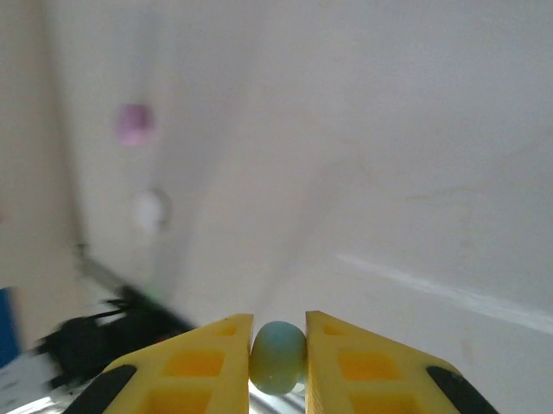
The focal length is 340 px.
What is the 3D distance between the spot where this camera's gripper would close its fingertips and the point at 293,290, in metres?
0.229

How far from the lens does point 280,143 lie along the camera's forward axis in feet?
0.956

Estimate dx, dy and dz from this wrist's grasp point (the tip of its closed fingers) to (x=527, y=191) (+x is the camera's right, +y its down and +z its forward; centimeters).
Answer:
(13.7, -4.2, 8.9)

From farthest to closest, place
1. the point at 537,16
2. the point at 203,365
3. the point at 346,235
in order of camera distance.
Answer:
the point at 346,235, the point at 537,16, the point at 203,365

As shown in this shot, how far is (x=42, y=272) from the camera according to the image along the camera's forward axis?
681 mm

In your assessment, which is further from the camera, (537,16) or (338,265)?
(338,265)

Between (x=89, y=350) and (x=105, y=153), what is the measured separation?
0.288m

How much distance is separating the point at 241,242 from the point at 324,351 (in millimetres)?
288

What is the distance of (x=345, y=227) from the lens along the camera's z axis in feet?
0.871

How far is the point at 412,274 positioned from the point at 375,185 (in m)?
0.068

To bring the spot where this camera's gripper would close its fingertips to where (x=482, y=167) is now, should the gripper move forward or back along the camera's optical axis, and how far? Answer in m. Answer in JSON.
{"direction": "forward", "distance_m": 0.101}

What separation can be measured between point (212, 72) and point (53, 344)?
376 millimetres

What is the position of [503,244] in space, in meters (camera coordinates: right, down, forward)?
(0.134, 0.023, 0.196)

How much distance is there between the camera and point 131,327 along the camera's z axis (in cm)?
47.0

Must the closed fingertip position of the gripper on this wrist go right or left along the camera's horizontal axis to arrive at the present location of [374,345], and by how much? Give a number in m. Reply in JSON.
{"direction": "right", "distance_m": 0.020}

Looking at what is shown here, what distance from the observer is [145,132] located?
435 millimetres

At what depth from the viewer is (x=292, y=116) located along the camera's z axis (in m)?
0.277

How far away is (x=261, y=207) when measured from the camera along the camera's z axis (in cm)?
32.3

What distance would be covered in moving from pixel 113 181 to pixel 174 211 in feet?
0.550

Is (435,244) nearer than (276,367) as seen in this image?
No

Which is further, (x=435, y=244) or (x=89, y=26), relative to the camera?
(x=89, y=26)

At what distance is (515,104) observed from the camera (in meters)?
0.179

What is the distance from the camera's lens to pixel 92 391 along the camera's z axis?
0.055 m

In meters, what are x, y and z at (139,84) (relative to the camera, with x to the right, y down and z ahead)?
(-0.169, -0.152, 0.424)

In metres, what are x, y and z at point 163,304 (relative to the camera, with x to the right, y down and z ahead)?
(-0.164, 0.147, 0.503)

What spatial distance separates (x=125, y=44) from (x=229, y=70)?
200 mm

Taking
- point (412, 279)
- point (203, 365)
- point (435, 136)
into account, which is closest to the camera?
point (203, 365)
